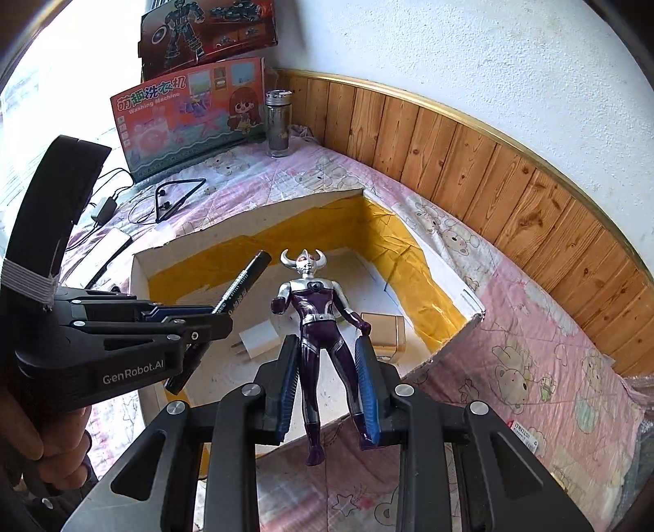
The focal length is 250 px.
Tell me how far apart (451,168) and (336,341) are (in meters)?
0.510

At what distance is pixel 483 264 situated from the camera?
42.9 cm

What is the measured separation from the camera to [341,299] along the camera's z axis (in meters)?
0.136

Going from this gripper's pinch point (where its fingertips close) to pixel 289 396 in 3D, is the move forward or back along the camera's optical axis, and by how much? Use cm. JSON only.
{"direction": "back", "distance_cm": 4.8}

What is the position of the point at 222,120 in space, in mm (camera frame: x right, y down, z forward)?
(-327, -492, 628)

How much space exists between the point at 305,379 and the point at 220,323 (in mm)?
85

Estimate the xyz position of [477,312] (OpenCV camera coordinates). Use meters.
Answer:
(0.144, 0.034, 0.208)

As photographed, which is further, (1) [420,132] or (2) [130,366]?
(1) [420,132]

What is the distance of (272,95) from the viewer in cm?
49.9

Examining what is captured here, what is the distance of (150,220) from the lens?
1.406 ft

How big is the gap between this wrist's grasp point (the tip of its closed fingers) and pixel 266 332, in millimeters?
176

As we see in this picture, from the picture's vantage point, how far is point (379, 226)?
32.4 cm

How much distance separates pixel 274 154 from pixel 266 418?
682 millimetres

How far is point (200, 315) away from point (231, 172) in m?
0.516

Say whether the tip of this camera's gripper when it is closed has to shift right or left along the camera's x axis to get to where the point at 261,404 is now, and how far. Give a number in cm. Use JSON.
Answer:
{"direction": "left", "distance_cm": 2.3}

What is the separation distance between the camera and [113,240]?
380mm

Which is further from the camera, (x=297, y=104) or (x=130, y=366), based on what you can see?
(x=297, y=104)

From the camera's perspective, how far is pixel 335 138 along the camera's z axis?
0.643 meters

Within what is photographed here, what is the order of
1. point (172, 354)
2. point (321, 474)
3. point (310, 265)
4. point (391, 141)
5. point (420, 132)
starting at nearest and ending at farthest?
point (172, 354)
point (310, 265)
point (321, 474)
point (420, 132)
point (391, 141)

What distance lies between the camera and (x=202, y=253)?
0.890 ft

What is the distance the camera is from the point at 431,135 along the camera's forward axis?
17.68 inches

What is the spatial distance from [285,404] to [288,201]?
0.827ft

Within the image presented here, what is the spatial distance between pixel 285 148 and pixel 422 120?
37.2cm

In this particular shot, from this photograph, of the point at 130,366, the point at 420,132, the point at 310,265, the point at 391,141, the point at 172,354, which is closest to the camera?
the point at 130,366

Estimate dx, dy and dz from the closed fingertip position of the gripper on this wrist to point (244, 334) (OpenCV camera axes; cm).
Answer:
(-9.8, 3.1, 15.2)

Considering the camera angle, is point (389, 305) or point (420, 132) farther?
point (420, 132)

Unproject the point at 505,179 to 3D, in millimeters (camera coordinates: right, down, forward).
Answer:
(356, -195, 379)
